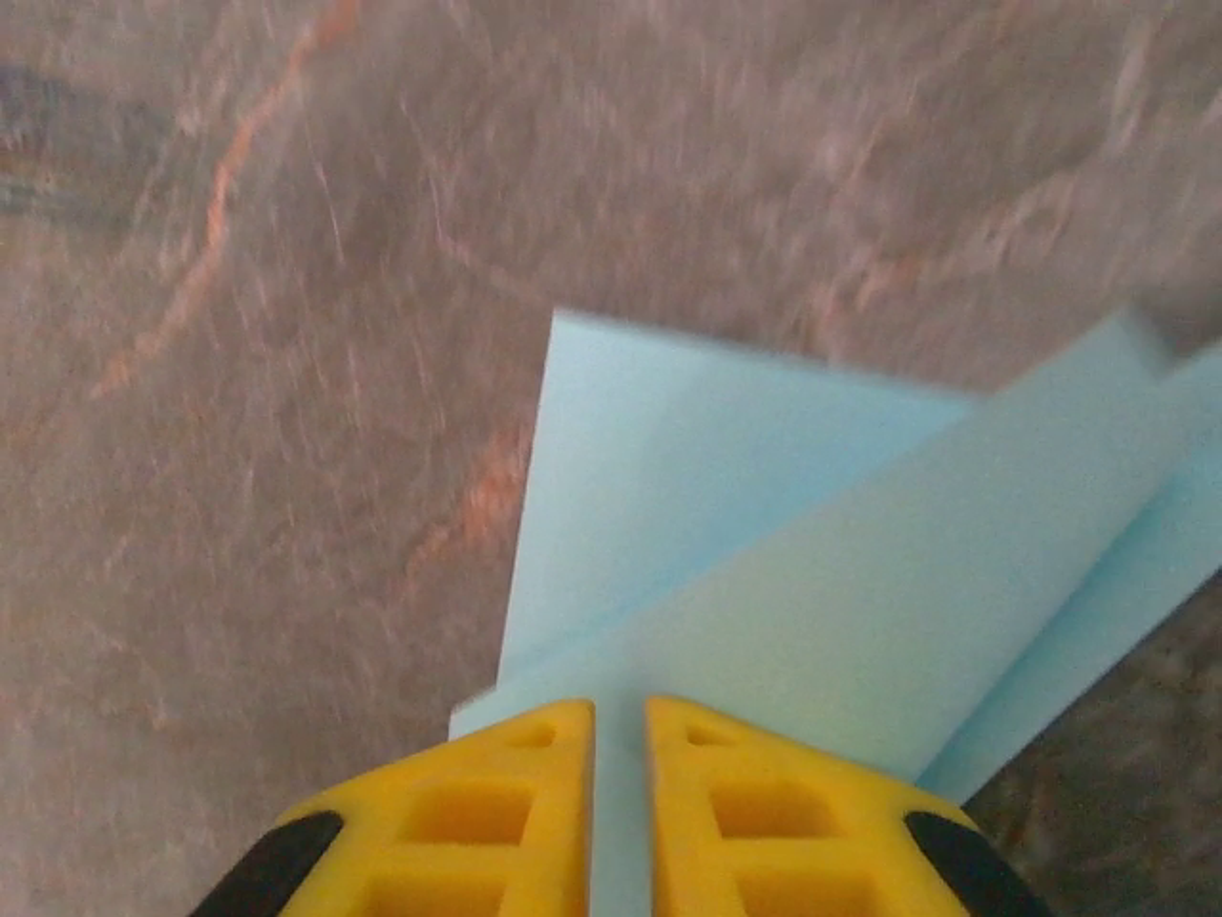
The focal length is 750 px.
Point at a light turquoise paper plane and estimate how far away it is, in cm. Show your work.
Position in the image: (684, 467)
Edge pixels: (511, 614), (1160, 617)
Size in pixels = sqrt((1160 - 511)**2 + (617 - 614)**2) = 649 px
True size ~ 8.3 cm
Distance from the camera = focal length * true size / size in pixels = 750 * 8.3 / 649 = 9.6 cm
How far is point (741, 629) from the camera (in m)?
0.09
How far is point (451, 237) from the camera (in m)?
0.13
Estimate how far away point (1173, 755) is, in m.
0.07
